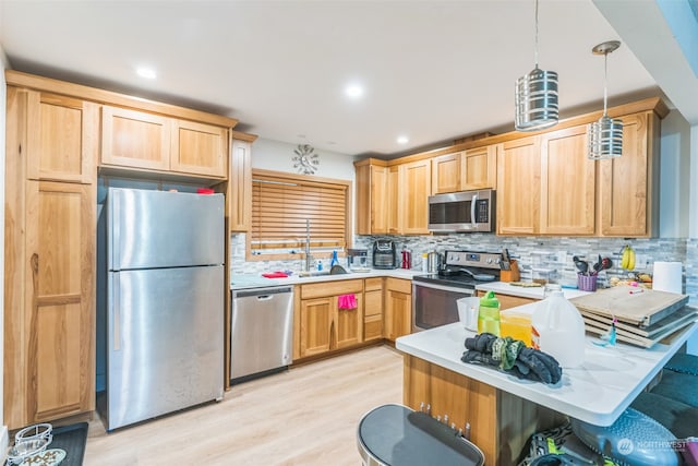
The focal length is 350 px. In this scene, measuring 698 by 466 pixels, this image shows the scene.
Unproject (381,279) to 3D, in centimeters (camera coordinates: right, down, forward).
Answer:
(38, 56, 417)

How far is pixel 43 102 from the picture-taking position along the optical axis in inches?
89.4

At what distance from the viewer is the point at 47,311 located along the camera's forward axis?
2.29m

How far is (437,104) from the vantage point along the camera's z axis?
2869 millimetres

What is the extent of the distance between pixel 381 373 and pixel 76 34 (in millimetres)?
3387

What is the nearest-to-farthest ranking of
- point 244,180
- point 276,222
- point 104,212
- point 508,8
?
point 508,8 < point 104,212 < point 244,180 < point 276,222

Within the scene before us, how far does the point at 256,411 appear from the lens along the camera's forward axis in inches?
105

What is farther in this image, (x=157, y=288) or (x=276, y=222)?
(x=276, y=222)

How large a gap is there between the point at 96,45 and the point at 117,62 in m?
0.20

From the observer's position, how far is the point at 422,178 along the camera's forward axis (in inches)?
162

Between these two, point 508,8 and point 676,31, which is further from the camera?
point 508,8

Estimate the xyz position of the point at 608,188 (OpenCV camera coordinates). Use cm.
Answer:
(197, -34, 266)

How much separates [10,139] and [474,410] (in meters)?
2.98

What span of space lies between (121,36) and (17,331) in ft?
6.26

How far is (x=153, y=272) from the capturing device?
249cm

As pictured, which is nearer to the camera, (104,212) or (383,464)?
(383,464)

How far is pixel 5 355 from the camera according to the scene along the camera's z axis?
2156 mm

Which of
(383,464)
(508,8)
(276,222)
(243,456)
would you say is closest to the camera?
(383,464)

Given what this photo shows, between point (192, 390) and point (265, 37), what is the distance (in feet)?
8.24

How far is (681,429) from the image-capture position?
4.27 ft

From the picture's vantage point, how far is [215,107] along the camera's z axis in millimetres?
2967

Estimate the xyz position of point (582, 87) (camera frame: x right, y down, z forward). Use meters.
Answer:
(1.69, -1.05, 2.52)

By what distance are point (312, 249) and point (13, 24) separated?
10.2 ft
